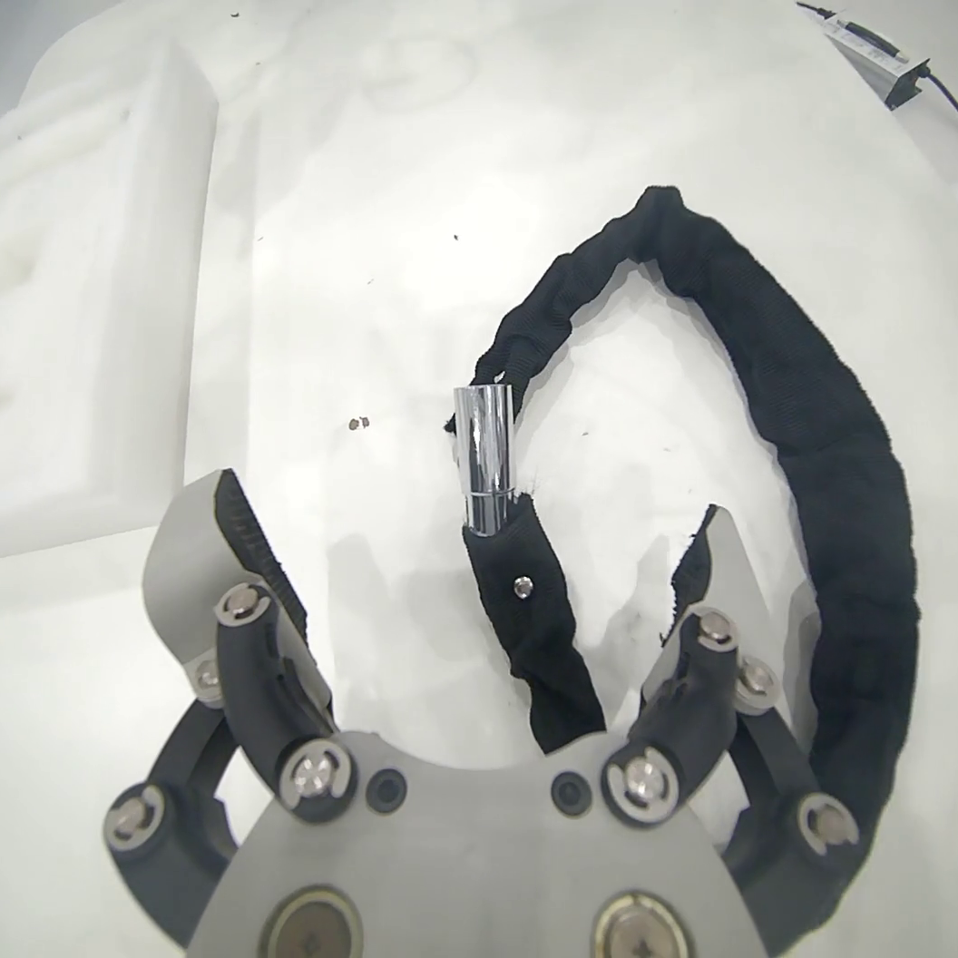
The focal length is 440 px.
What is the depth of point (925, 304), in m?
0.166
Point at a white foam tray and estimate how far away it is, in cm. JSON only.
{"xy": [63, 271], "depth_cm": 20.2}
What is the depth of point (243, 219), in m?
0.240
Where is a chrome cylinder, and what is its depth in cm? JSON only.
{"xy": [488, 458], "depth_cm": 13.8}
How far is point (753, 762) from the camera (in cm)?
7.5
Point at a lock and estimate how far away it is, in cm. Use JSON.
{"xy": [835, 436], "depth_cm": 13.4}
